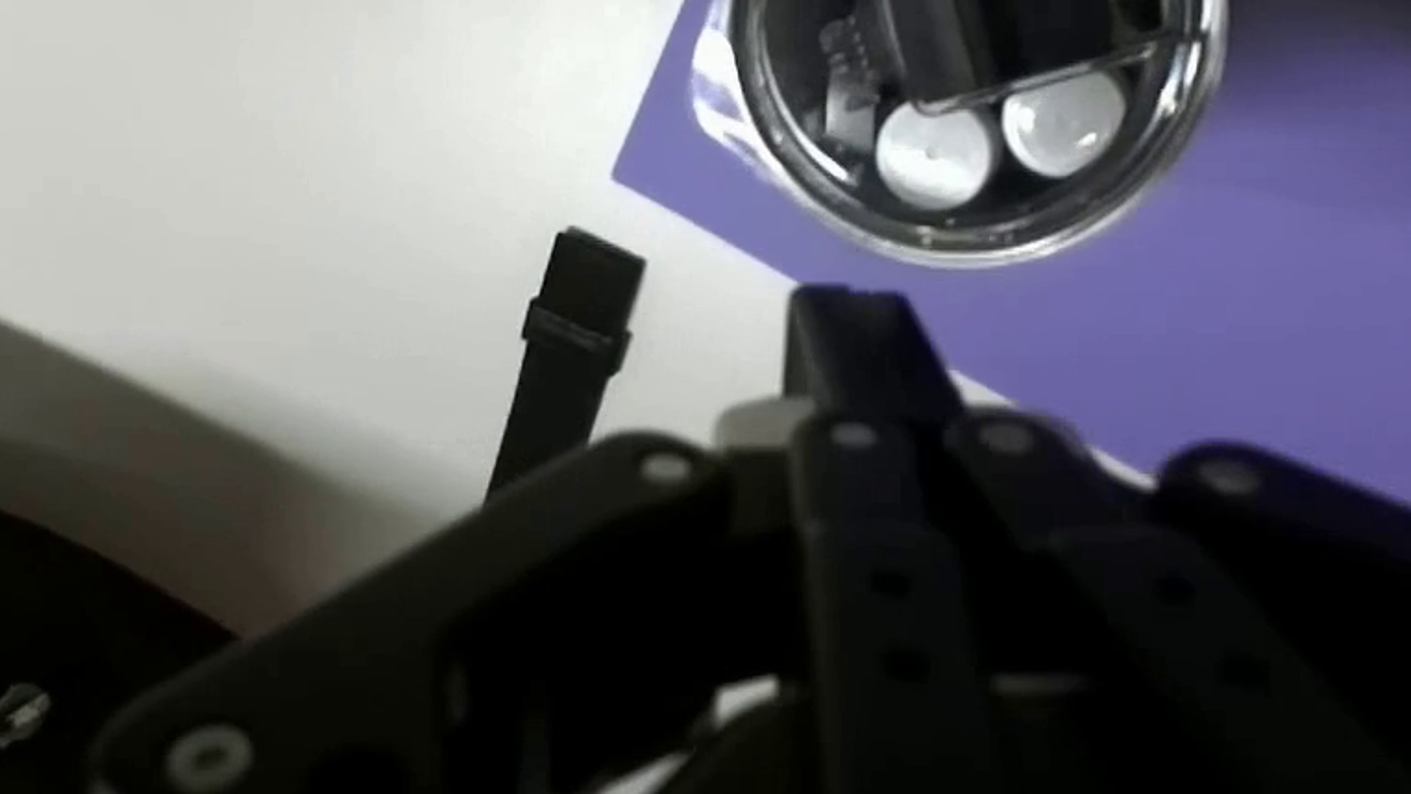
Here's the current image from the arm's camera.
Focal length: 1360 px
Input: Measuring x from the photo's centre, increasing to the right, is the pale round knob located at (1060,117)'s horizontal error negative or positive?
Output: positive
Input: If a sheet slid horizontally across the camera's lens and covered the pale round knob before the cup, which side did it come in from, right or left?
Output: right
